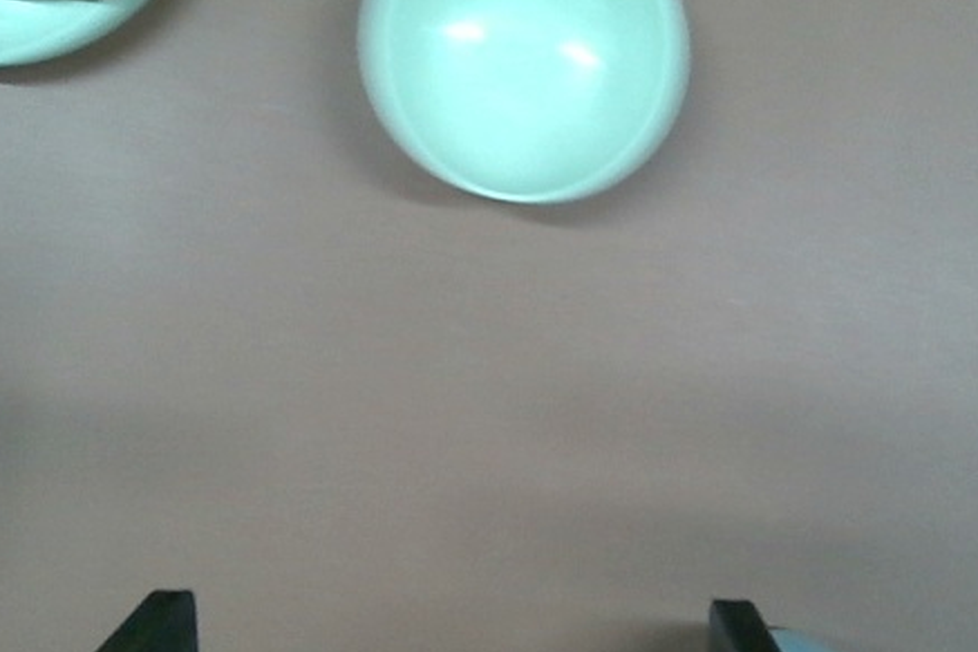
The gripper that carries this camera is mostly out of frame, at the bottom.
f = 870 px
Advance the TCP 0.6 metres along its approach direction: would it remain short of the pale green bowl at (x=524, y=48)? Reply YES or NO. NO
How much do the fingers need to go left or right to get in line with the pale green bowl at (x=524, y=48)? right 0.018 metres
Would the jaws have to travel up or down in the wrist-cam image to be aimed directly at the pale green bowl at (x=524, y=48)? up
